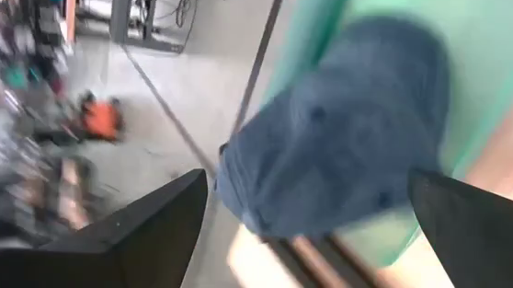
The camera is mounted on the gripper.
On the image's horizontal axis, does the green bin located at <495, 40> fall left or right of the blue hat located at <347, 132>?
Right.

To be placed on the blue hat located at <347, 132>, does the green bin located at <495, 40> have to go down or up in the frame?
Down.

